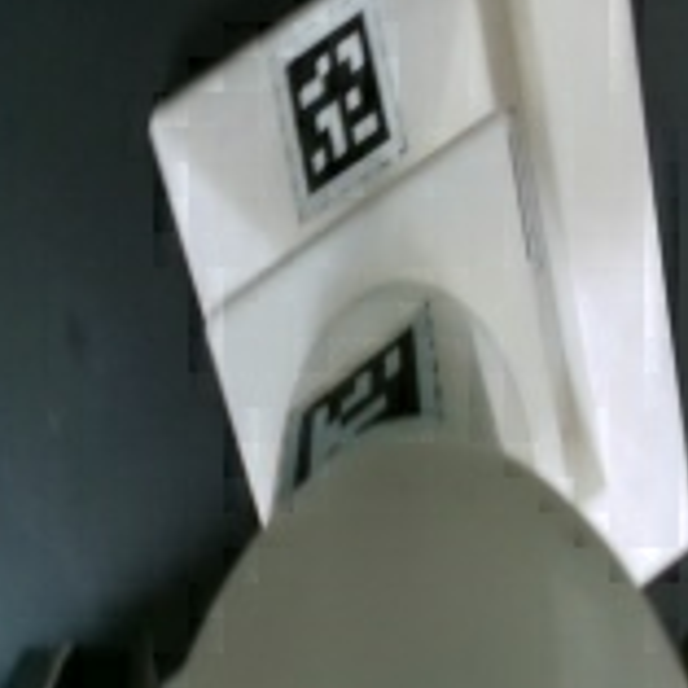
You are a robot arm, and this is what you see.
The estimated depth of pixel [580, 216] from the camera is 6.2 inches.
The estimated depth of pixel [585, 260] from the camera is 6.3 inches.
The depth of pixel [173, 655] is 8.1 inches.
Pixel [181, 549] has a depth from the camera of 7.9 inches.
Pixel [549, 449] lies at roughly 5.1 inches from the camera.
